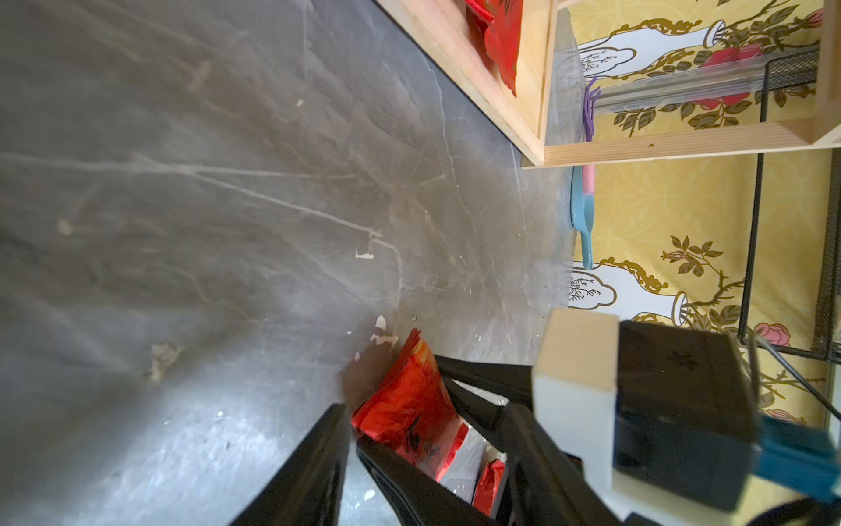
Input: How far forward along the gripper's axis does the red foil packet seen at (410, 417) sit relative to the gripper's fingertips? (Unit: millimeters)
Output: 37 millimeters.
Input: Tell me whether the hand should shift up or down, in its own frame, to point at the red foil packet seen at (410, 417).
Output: Down.
